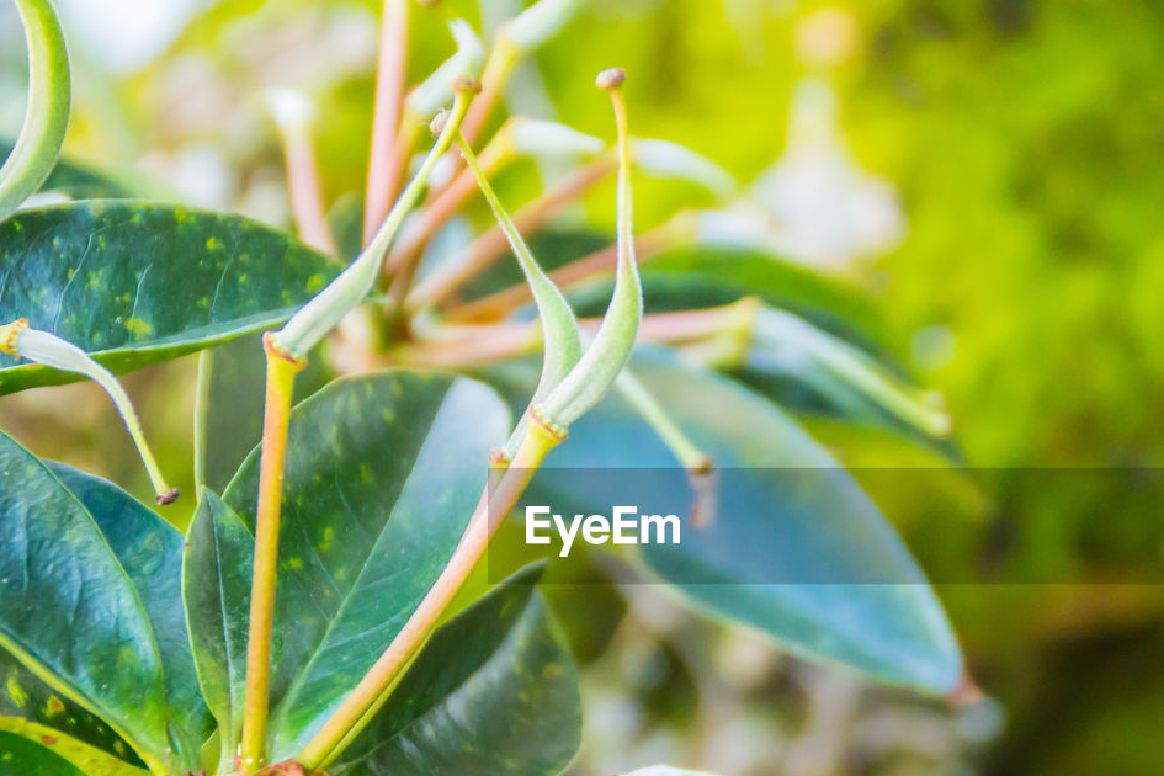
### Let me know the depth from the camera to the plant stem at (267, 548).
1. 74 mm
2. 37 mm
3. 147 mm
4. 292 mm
3.

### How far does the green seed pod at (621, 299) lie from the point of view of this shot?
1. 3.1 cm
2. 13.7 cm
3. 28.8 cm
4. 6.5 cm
2.

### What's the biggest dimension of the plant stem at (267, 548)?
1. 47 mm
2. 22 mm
1.

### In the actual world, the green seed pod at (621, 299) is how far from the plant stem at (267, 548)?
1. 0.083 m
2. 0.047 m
2.

